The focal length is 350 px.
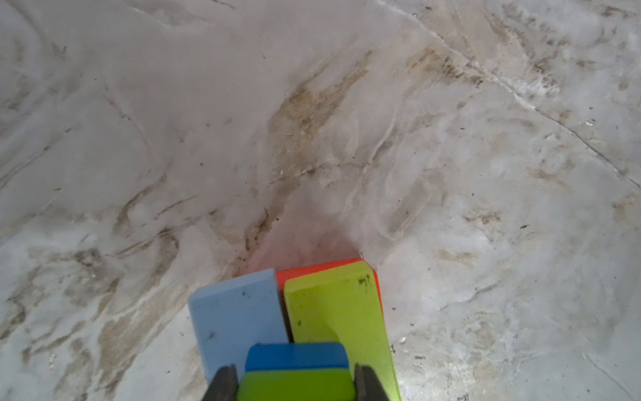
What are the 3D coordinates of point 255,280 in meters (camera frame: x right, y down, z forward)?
(-0.022, 0.025, 0.117)

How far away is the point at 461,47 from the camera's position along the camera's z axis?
163 mm

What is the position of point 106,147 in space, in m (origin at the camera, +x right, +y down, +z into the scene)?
(-0.096, -0.022, 0.153)

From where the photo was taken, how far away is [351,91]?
160 mm

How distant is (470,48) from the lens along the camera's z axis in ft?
0.537

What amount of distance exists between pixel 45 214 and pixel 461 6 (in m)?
0.206

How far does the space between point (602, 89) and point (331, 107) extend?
0.124 m

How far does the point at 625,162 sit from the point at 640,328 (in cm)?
7.1

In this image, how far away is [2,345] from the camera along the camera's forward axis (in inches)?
6.02

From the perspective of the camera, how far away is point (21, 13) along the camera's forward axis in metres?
0.149

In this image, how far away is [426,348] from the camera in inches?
6.55

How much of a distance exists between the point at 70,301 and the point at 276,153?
0.110m

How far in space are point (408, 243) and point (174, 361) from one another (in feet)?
0.381

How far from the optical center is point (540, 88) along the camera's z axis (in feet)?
0.546

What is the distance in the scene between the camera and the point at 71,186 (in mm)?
153

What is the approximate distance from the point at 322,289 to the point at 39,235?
0.131m

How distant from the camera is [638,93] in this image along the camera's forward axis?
170 mm

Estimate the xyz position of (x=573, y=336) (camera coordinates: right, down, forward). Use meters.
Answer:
(0.115, 0.058, 0.171)
